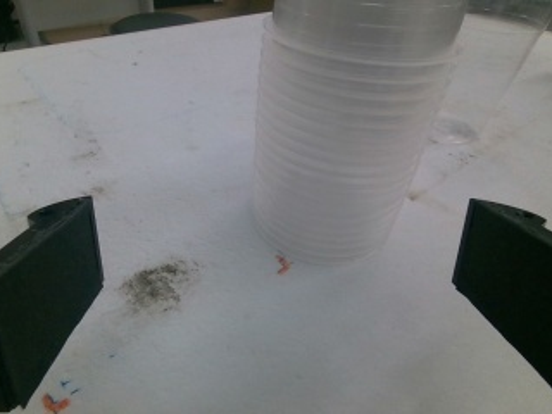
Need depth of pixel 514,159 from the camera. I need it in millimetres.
260 millimetres.
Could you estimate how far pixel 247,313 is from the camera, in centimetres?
14.8 centimetres.
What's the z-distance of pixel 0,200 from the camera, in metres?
0.182 metres.
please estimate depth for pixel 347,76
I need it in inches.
4.8 inches.
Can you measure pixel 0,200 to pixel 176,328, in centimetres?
12.4 centimetres.
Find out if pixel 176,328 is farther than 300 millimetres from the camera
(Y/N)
N.
